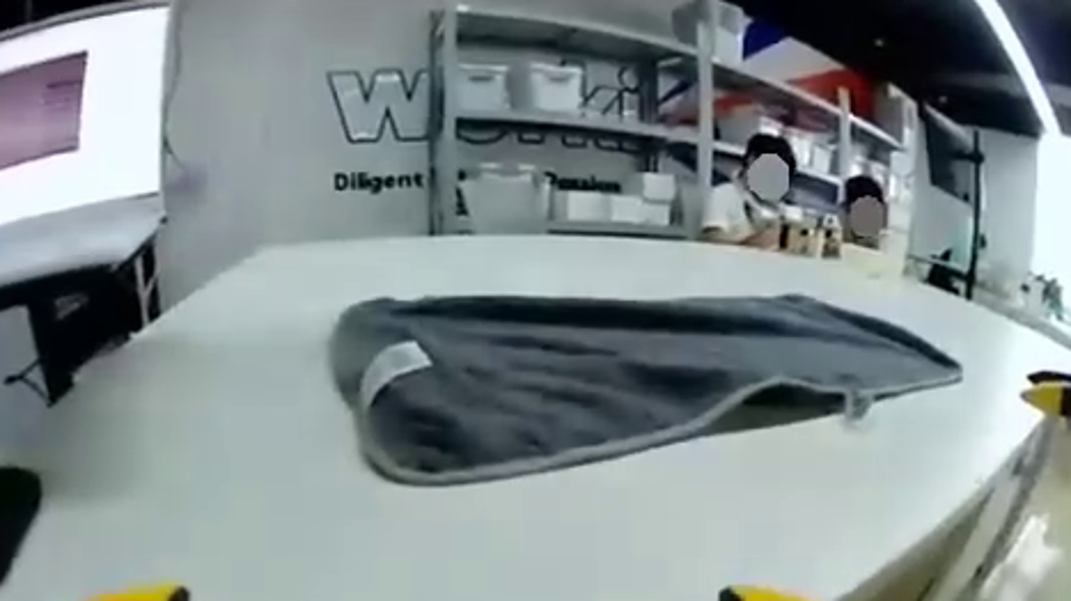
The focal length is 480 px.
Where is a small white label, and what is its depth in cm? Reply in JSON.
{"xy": [407, 356], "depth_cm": 28.3}
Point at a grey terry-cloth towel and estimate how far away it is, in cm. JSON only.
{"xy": [464, 386], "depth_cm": 29.1}
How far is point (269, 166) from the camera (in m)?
2.404
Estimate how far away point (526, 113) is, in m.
2.051
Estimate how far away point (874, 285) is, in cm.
90.9
